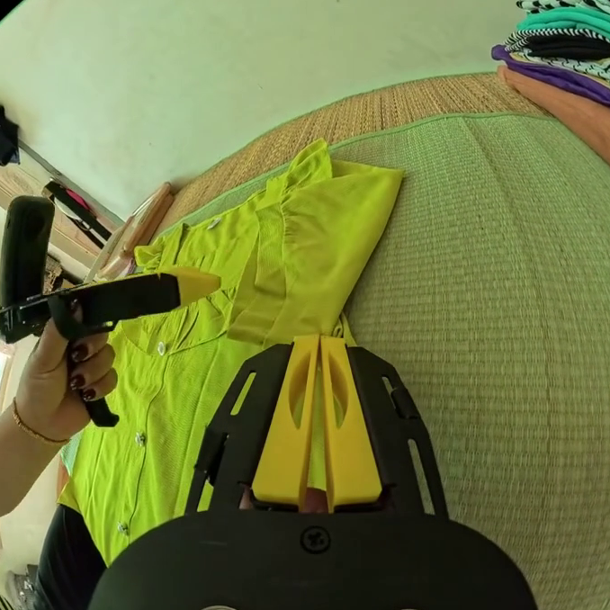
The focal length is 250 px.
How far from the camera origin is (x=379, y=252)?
0.27m

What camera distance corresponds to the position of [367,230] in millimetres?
280

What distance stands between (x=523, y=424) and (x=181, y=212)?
1.00 metres

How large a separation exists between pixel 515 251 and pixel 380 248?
139 mm

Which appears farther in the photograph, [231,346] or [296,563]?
[231,346]

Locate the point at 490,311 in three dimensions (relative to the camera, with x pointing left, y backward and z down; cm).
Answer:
(-14.9, -17.0, 0.0)

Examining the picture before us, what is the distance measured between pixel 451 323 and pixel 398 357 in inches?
2.08

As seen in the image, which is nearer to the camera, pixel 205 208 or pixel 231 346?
pixel 231 346

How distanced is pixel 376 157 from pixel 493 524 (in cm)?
46.7

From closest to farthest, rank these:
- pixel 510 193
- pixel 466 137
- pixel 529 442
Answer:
pixel 529 442
pixel 510 193
pixel 466 137

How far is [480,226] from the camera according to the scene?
0.694 feet

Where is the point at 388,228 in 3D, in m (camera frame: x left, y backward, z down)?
(-0.094, -0.277, -0.090)

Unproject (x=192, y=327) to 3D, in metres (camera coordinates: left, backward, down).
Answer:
(0.179, -0.381, 0.032)

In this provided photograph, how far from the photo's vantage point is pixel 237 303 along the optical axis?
315 millimetres

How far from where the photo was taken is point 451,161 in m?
0.28

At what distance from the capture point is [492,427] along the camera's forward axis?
129mm

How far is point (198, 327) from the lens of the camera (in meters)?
0.37

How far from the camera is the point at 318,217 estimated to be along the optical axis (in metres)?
0.33

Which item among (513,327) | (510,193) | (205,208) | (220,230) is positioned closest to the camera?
(513,327)

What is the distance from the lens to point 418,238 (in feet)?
0.81

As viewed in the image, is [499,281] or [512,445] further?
[499,281]

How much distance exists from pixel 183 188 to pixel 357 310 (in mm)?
1117

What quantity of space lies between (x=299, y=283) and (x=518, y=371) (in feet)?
0.74
